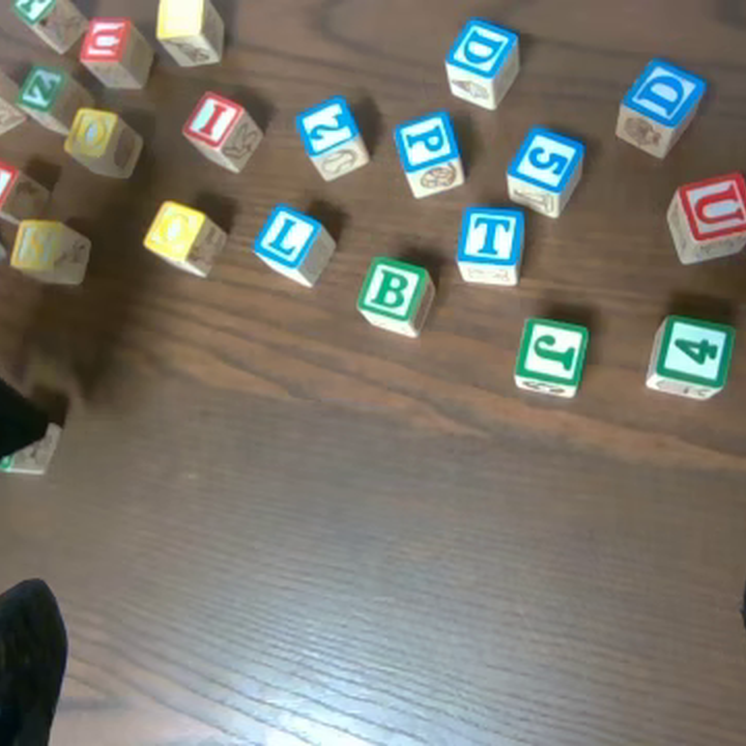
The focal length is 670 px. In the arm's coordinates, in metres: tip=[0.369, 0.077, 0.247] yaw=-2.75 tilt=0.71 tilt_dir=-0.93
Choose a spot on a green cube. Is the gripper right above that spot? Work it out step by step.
Green cube: at (550, 359)
Going straight down, the gripper lands at: (489, 568)
Gap right in the picture ≈ 0.034 m
Gap up in the picture ≈ 0.096 m
Picture right, in the arm's axes = (cos(yaw), sin(yaw)) = (cos(-2.75), sin(-2.75)) = (-0.924, -0.382)
Picture up, in the arm's axes = (-sin(yaw), cos(yaw)) = (0.382, -0.924)
Move = gap right × picture right + gap up × picture up = 0.034 × (-0.924, -0.382) + 0.096 × (0.382, -0.924) = (0.005, -0.102) m
New position = tip + move = (0.369, 0.077) + (0.005, -0.102) = (0.374, -0.025) m
Distance to move = √(0.005² + (-0.102)²) = 0.102 m
Lined up (within 0.02 m)? 0.102 ≥ 0.02, so no
